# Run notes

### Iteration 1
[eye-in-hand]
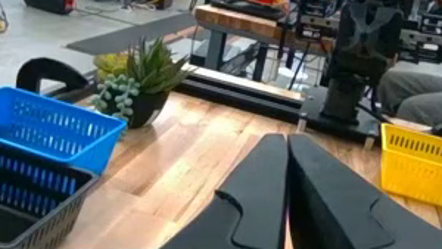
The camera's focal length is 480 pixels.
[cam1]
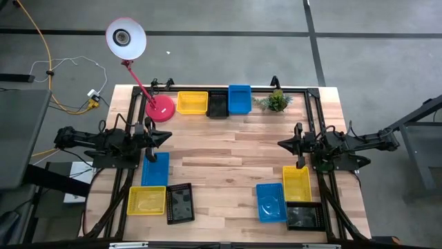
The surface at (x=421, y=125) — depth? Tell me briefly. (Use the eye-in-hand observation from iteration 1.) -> 29.2 in, roughly.
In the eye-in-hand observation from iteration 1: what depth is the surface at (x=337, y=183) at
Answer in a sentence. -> I'd estimate 3.1 in.

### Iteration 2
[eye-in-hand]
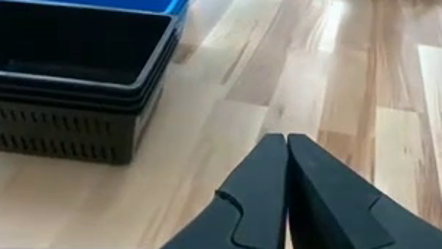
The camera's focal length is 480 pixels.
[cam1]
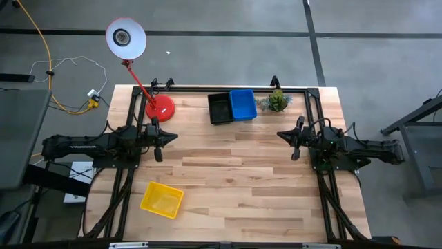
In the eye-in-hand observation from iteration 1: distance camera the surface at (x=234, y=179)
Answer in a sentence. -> It's about 3.2 in away.
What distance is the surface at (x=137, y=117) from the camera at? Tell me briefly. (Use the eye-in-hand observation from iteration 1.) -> Roughly 24.9 in.
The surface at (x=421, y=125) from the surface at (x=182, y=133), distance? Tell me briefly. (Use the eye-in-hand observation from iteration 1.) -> Looks like 15.0 in.
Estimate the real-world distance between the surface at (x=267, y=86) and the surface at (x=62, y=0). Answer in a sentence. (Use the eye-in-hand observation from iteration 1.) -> They're about 171.8 in apart.
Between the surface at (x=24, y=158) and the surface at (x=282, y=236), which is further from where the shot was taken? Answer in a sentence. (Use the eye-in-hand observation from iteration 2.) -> It would be the surface at (x=24, y=158).
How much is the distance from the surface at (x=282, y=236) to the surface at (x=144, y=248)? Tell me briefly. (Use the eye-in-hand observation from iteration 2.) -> roughly 9.3 in
